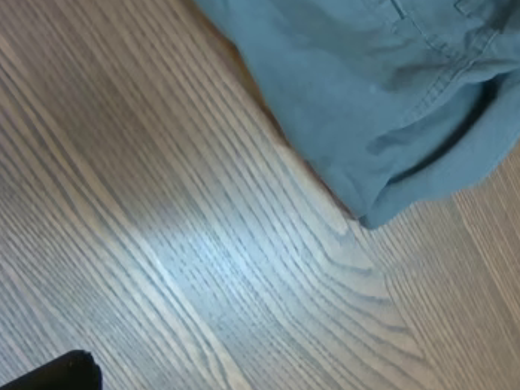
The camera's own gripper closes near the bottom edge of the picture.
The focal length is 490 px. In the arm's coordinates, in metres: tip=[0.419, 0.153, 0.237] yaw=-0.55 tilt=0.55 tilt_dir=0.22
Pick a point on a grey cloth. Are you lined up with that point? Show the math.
Grey cloth: at (414, 57)
Going straight down, the gripper lands at: (179, 231)
Offset right in the image ≈ 0.145 m
Offset up in the image ≈ 0.116 m
Image right, in the arm's axes = (cos(yaw), sin(yaw)) = (cos(-0.55), sin(-0.55)) = (0.853, -0.523)
Image up, in the arm's axes = (-sin(yaw), cos(yaw)) = (0.523, 0.853)
Move = offset right × image right + offset up × image up = 0.145 × (0.853, -0.523) + 0.116 × (0.523, 0.853) = (0.184, 0.023) m
Goal = tip + move = (0.419, 0.153) + (0.184, 0.023) = (0.603, 0.176) m
Length of the move = √(0.184² + 0.023²) = 0.185 m
Lined up (within 0.02 m)? 0.185 ≥ 0.02, so no
